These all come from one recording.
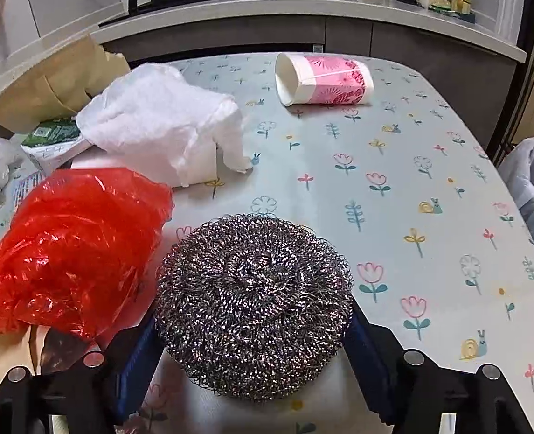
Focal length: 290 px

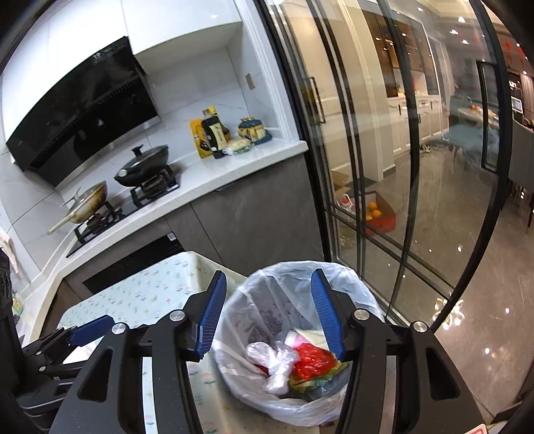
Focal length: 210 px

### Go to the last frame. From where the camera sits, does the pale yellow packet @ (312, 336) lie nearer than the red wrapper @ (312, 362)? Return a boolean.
false

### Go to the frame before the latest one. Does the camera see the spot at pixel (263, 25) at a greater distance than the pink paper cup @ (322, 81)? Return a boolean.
true

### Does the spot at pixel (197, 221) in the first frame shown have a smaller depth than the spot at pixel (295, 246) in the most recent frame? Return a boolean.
true

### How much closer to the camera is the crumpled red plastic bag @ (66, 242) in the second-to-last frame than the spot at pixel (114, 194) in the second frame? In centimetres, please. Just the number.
97.7

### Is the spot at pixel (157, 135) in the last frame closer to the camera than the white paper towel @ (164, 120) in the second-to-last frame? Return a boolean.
false

